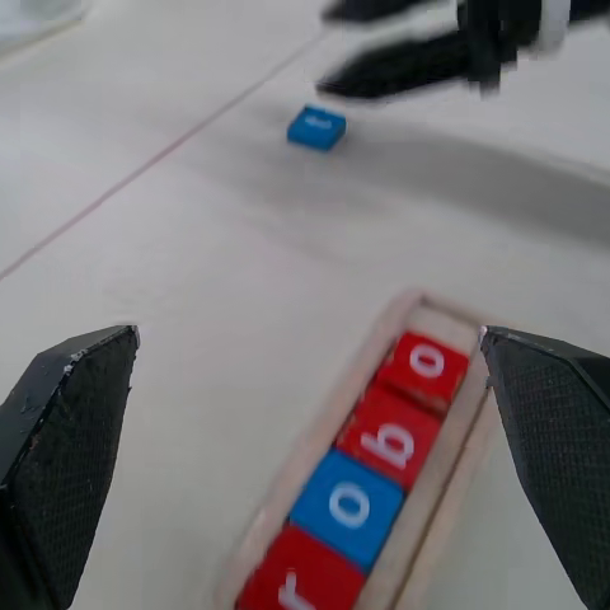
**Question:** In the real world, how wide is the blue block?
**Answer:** I'd say 1.3 in.

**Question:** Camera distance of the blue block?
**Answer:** Somewhere near 12.8 in.

